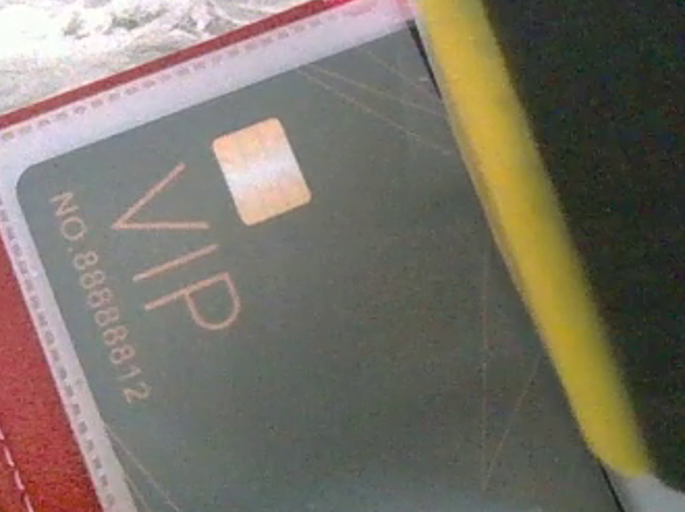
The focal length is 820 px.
The direct distance between point column 198, row 59 and the credit cards @ column 335, row 417 works out to 0.05 m.
The distance of point column 200, row 96 from point column 158, row 502 is about 0.05 m.
The direct distance between point column 148, row 473 and point column 256, row 135 works out to 0.04 m.
The camera is separated from the credit cards @ column 335, row 417 by 0.09 m.
In camera coordinates, point column 401, row 146 has a depth of 0.10 m.
